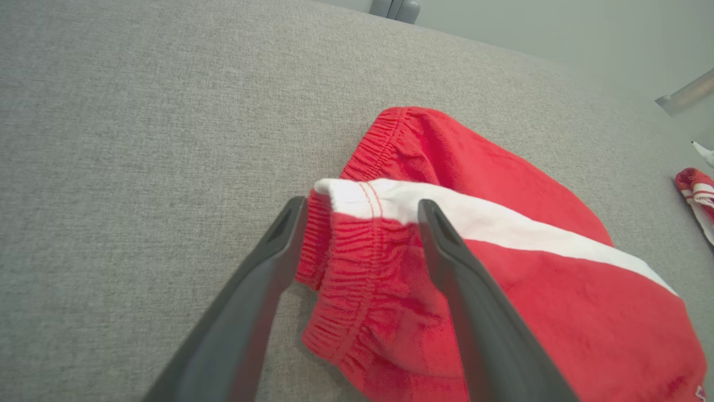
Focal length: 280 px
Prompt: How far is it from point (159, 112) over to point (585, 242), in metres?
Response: 0.253

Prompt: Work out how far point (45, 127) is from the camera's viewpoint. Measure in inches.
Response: 5.1

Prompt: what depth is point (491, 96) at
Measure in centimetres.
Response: 25.9

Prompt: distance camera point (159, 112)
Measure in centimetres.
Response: 15.2

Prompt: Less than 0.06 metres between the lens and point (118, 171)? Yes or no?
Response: No

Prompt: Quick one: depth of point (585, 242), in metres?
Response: 0.155

